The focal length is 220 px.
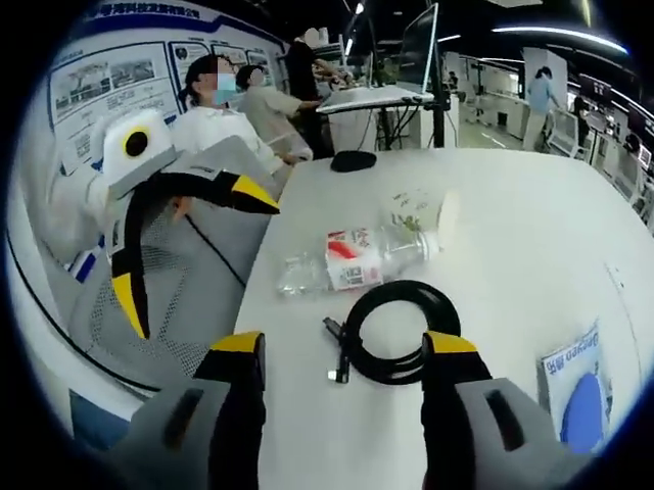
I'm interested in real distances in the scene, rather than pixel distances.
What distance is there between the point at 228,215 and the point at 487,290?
0.364 m

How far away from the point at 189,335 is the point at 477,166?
1.947 ft

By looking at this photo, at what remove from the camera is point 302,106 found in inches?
59.49

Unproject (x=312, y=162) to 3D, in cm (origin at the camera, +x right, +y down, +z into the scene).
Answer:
(-6.8, -18.8, 52.1)

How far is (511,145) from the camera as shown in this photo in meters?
2.411

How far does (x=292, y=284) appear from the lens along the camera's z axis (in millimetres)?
224

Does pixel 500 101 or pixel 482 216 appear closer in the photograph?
pixel 482 216

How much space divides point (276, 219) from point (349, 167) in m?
0.194

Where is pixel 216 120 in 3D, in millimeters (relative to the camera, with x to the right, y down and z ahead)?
(-438, -414, 595)

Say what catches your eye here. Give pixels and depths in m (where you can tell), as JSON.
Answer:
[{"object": "pamphlet", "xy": [577, 383]}, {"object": "cable", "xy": [393, 332]}, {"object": "bottle", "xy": [353, 260], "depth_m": 0.194}]

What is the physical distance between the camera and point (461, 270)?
8.63 inches

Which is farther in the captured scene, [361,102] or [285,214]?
[361,102]

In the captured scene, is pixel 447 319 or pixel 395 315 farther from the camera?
pixel 395 315

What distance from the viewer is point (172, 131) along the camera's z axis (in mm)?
505

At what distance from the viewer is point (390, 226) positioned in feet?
0.885

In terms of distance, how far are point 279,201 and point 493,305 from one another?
15.08 inches

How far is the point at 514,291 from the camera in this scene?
0.585 ft

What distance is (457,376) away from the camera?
6.2cm
